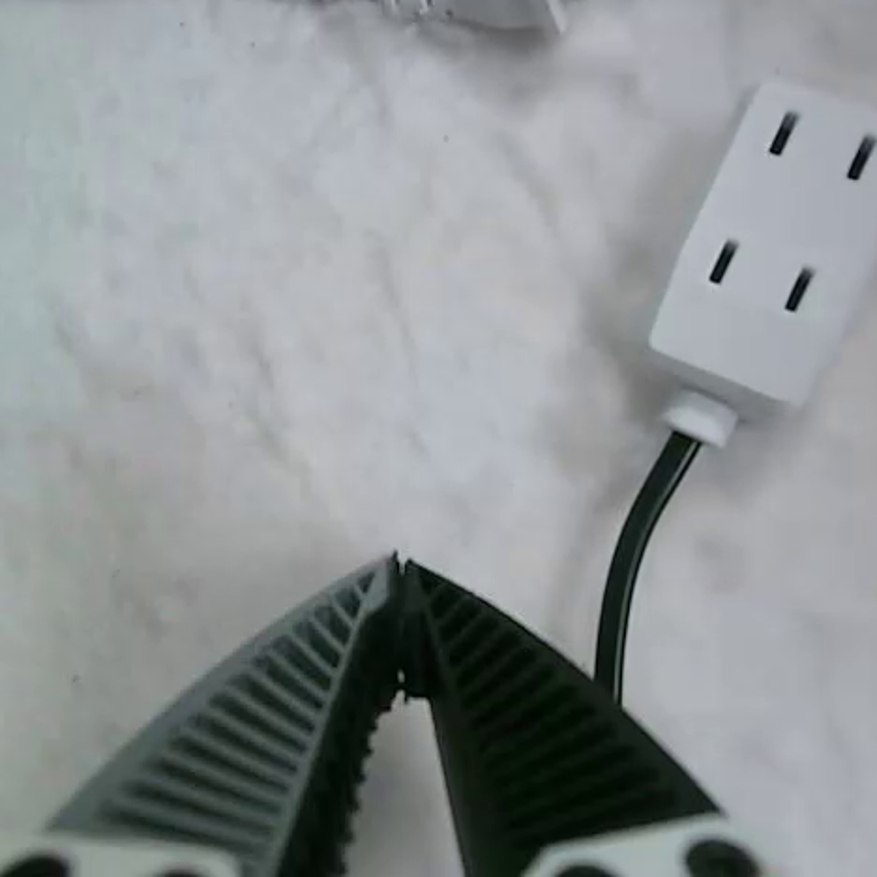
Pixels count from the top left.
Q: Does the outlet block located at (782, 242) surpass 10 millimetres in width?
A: Yep.
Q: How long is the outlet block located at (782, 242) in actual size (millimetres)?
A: 45 millimetres.
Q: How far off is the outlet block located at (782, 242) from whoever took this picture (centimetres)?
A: 12 centimetres.
